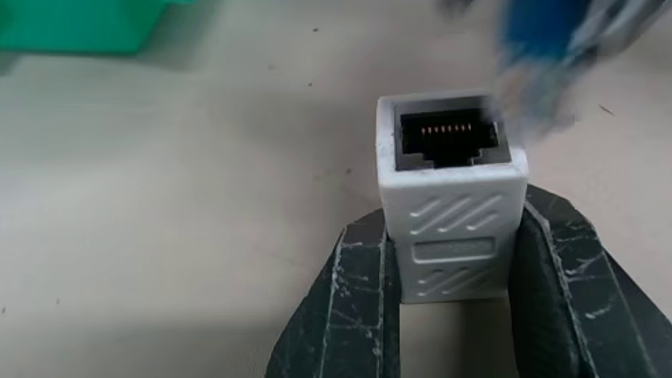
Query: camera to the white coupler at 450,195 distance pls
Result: About 7.6 cm.
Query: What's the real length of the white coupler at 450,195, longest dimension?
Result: About 3.5 cm.
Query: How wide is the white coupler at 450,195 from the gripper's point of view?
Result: About 2.0 cm.
